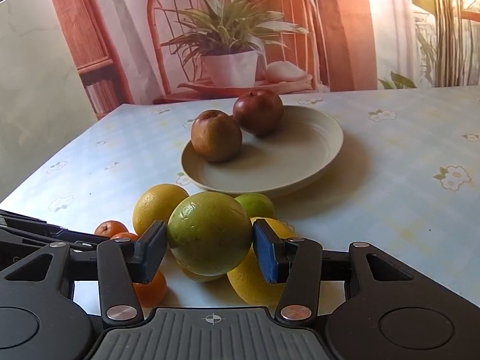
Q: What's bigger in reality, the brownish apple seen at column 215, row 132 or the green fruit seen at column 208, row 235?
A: the brownish apple
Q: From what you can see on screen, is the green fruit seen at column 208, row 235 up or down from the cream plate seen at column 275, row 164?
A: down
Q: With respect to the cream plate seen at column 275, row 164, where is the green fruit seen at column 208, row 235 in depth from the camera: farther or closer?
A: closer
